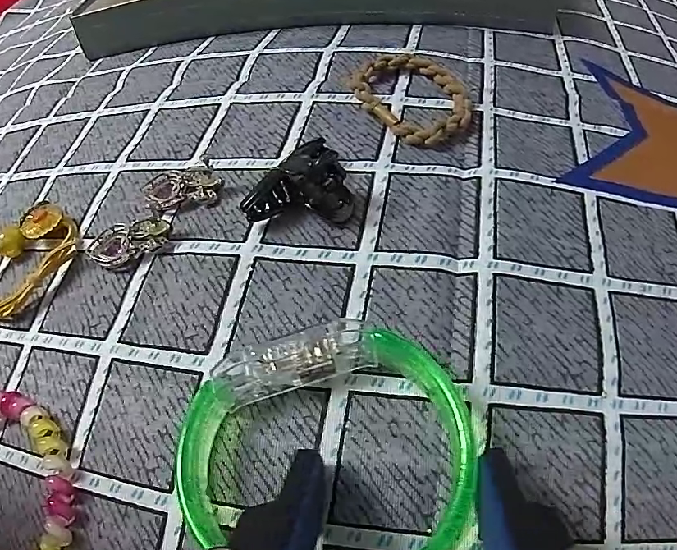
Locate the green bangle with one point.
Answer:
[329, 460]

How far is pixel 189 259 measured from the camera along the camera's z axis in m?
0.166

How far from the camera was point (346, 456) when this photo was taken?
12.2 cm

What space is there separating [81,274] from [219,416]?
84 mm

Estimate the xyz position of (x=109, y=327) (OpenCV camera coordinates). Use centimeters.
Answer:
(-7.6, 1.5, 15.4)

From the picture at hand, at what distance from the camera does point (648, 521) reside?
0.101m

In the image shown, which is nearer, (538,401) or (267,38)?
(538,401)

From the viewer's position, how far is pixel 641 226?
0.157 m

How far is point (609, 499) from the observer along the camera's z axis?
106 mm

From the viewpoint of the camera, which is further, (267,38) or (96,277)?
(267,38)

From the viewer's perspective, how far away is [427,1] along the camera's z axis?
0.235 meters

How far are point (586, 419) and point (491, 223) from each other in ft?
0.233

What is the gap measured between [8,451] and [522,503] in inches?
6.00

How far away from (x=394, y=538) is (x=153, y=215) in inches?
5.47

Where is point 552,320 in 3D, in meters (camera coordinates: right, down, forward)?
(0.063, 0.012, 0.138)

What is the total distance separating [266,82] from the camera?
0.223 meters

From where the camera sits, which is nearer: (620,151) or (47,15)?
(620,151)

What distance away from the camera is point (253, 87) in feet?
0.728
